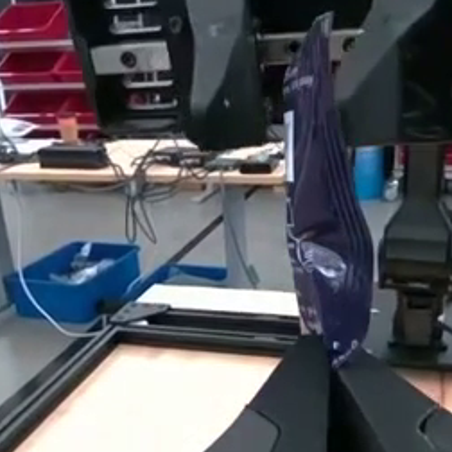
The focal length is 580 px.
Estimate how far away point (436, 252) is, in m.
0.589
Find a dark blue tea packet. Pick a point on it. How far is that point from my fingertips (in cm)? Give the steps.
Where the fingertips would meet: at (327, 366), depth ≈ 11.0 cm
Dark blue tea packet: at (327, 226), depth ≈ 10.3 cm
Forward = object depth - fingertip depth = 10.3 - 11.0 = -0.7 cm
Right of the fingertips ≈ -0.1 cm
Down from the fingertips ≈ -2.6 cm
Total distance = √(forward² + right² + down²) = √((-0.7)² + (-0.1)² + (-2.6)²) = 2.7 cm
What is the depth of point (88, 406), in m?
0.604
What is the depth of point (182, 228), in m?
3.714
